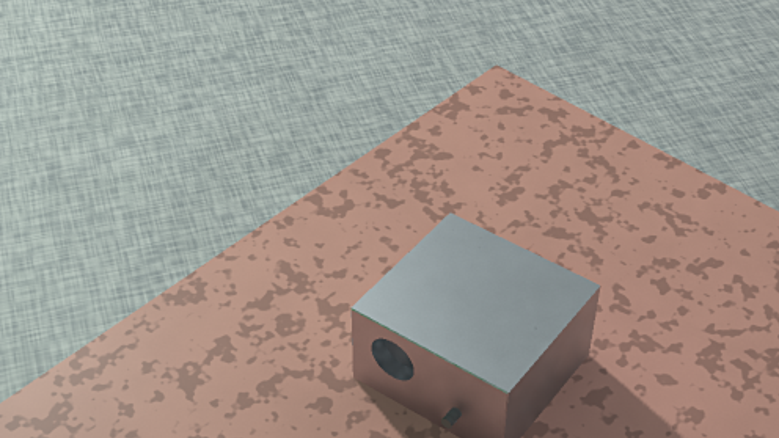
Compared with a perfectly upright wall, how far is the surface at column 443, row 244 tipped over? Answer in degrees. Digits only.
90
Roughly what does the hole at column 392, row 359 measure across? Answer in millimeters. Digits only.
21
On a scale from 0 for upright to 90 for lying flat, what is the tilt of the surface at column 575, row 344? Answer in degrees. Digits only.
0
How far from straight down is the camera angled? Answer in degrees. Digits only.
47
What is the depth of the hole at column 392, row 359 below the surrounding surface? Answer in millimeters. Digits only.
8
